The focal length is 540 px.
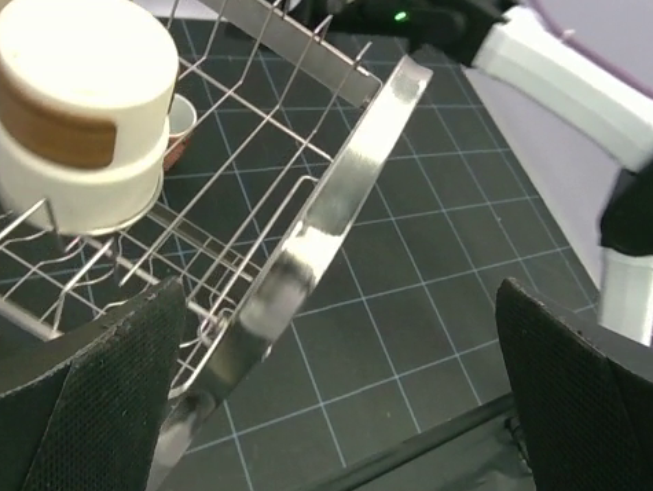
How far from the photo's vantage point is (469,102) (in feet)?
3.416

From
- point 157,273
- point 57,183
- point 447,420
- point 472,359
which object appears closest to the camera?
point 57,183

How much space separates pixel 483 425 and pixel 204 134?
21.17 inches

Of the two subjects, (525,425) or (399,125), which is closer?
(525,425)

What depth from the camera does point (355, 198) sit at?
22.9cm

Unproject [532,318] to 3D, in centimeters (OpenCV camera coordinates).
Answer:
(4.5, 1.6, 11.6)

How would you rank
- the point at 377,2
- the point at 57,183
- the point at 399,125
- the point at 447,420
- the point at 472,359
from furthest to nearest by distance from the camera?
the point at 472,359
the point at 447,420
the point at 377,2
the point at 399,125
the point at 57,183

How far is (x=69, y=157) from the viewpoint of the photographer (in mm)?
213

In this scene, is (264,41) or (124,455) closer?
(124,455)

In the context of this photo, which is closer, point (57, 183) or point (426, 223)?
point (57, 183)

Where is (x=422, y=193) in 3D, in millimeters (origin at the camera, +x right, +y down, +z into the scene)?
(155, -84, 861)

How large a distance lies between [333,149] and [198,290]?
0.336 m

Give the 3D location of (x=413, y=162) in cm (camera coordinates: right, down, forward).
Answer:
(14.4, -13.7, 88.8)

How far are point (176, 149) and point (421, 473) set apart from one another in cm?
47.5

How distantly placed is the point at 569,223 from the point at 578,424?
962 millimetres

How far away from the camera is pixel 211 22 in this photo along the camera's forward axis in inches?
34.05

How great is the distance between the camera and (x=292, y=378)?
2.054ft

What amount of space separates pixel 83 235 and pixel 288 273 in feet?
0.357

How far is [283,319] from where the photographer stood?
21.9cm

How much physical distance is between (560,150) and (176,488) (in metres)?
0.853

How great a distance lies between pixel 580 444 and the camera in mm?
93

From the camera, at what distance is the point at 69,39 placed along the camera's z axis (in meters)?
0.201

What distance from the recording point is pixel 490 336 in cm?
76.8
